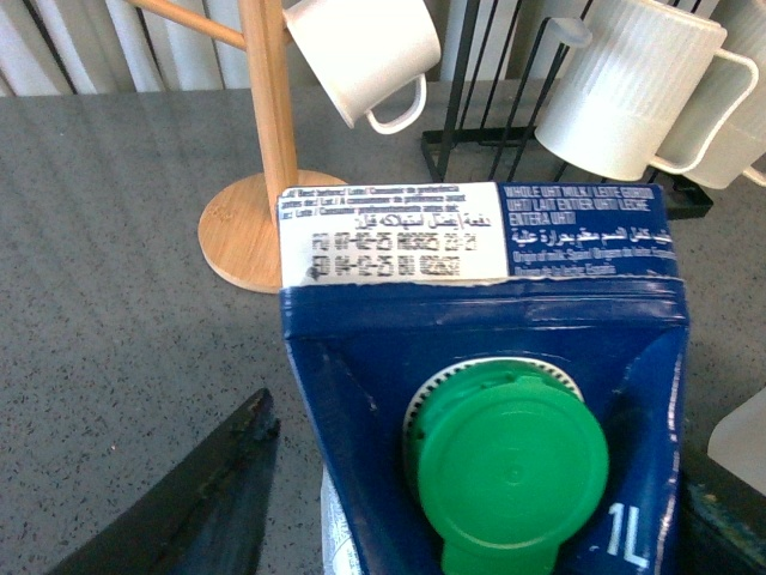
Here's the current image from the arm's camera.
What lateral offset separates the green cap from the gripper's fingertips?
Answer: right by 0.009 m
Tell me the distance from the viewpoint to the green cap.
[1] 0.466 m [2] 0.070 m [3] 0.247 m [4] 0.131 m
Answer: 2
